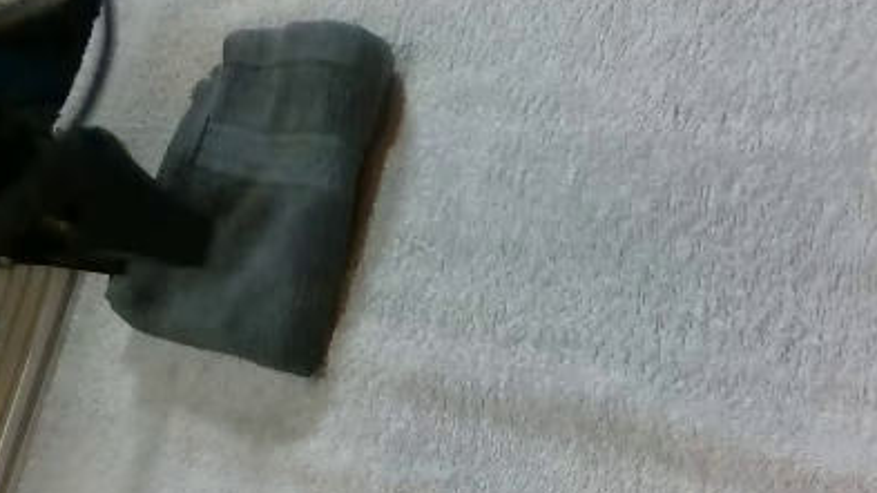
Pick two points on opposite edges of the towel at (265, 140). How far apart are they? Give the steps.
Physical size ~ 15.0 cm
Opposite edges: (210, 348), (297, 23)
Apparent size = sqrt((297 - 210)**2 + (348 - 23)**2) = 336 px
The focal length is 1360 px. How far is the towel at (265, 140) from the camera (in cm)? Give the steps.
Distance from the camera = focal length * physical size / apparent size = 1360 * 15.0 / 336 = 60.7 cm
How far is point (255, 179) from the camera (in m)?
0.605
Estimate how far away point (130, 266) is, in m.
0.656
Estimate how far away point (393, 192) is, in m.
0.583
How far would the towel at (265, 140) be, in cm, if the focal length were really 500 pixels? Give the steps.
Distance from the camera = focal length * physical size / apparent size = 500 * 15.0 / 336 = 22.3 cm
